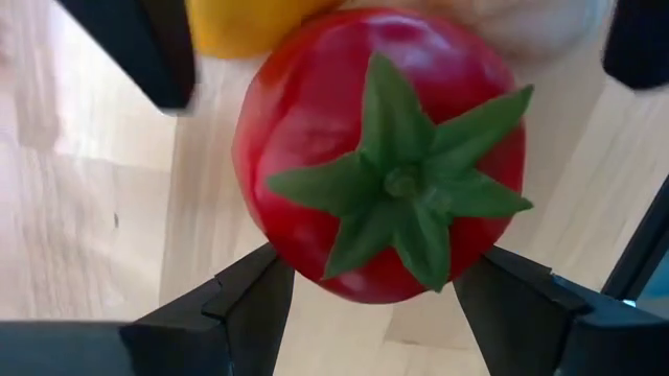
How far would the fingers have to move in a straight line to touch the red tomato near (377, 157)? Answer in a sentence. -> The Euclidean distance from the gripper fingertips to the red tomato near (377, 157) is 2.2 in.
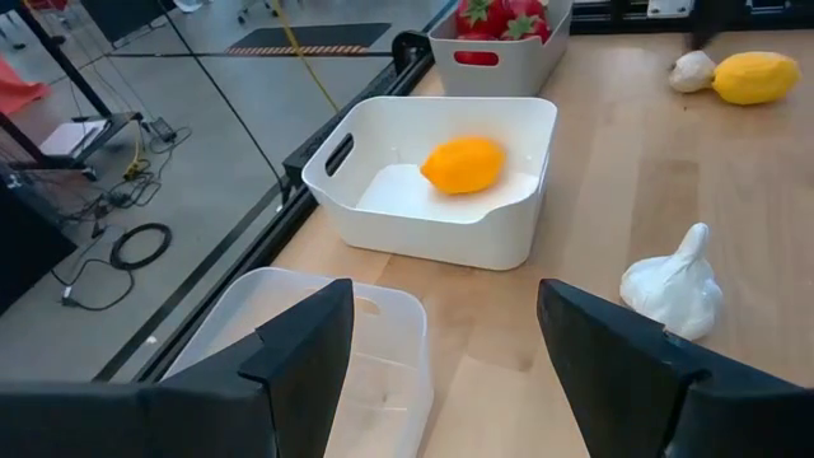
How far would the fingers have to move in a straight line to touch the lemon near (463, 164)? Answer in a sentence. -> The Euclidean distance from the gripper fingertips to the lemon near (463, 164) is 11.1 in.
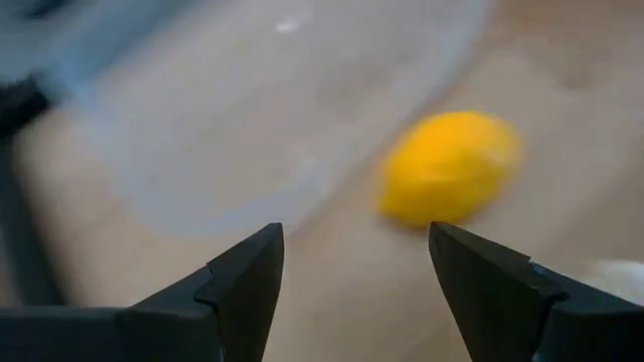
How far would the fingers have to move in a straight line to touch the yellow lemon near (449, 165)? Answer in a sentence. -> The Euclidean distance from the gripper fingertips to the yellow lemon near (449, 165) is 2.5 in.
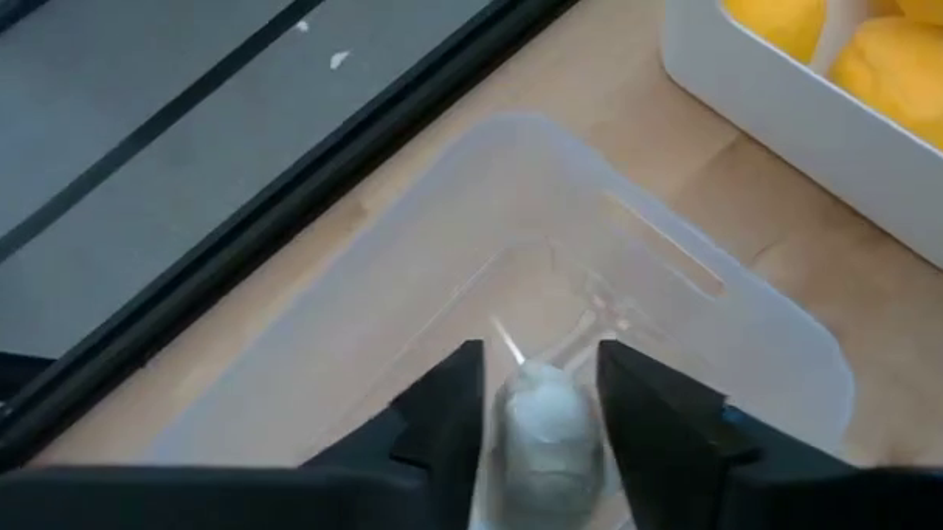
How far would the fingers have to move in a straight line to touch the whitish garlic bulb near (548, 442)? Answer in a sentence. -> The Euclidean distance from the gripper fingertips to the whitish garlic bulb near (548, 442) is 0.7 in.
